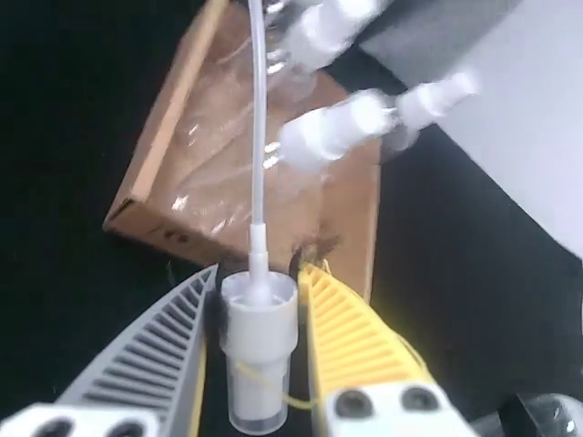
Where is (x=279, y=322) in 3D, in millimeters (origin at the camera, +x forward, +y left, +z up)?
(113, 1, -30)

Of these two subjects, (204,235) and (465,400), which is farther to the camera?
(465,400)

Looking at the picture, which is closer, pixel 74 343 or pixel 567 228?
pixel 74 343

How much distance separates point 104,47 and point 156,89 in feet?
0.124

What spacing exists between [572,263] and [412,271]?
1.356 feet

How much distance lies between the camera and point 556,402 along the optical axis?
0.240 meters

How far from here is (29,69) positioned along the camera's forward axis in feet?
0.737

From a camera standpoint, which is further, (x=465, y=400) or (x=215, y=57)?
(x=465, y=400)

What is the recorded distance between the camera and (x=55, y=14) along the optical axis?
0.797ft

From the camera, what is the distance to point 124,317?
21.9 cm

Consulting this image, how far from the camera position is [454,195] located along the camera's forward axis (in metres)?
0.471

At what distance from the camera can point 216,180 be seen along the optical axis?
27.6cm

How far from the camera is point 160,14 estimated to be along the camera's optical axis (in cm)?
29.0

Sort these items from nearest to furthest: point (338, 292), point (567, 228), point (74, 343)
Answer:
point (338, 292)
point (74, 343)
point (567, 228)

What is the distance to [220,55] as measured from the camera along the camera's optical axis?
0.295 m

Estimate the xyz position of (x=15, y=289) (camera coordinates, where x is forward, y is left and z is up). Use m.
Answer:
(0.193, 0.124, -0.036)

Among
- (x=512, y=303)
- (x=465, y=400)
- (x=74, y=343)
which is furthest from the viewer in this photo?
(x=512, y=303)

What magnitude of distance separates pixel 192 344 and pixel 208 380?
158 mm

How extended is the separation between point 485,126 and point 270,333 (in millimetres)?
659

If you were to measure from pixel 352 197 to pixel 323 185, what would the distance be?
3.8 centimetres

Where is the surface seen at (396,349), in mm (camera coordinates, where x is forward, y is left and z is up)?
(91, -25, -30)

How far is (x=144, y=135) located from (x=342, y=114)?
0.125 metres

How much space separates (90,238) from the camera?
0.219m
